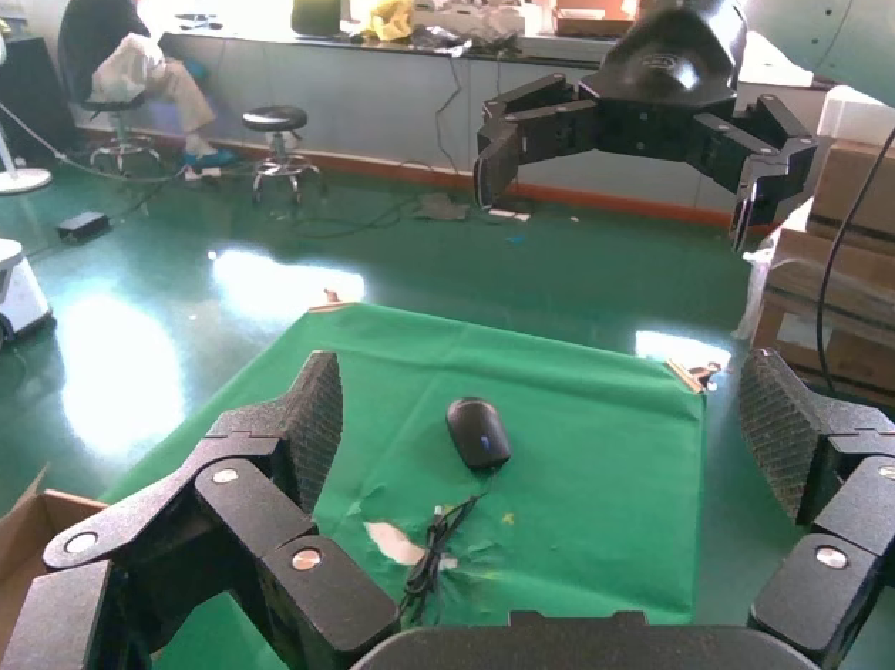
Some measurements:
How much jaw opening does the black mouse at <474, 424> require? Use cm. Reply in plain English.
Side to side, the width of the black mouse at <474, 424> is about 5.9 cm.
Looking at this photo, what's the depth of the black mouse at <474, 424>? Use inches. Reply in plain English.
Seen from the camera, the black mouse at <474, 424> lies at a depth of 28.5 in.
